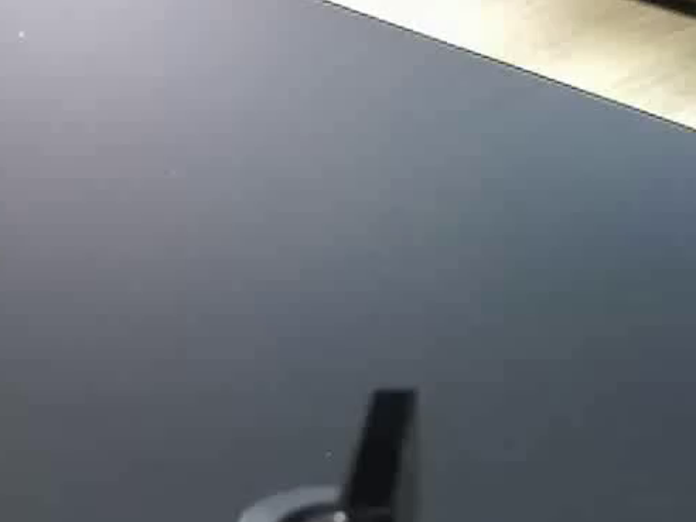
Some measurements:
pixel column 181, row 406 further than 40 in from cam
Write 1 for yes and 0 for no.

0

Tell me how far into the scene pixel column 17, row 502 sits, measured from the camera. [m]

0.653 m

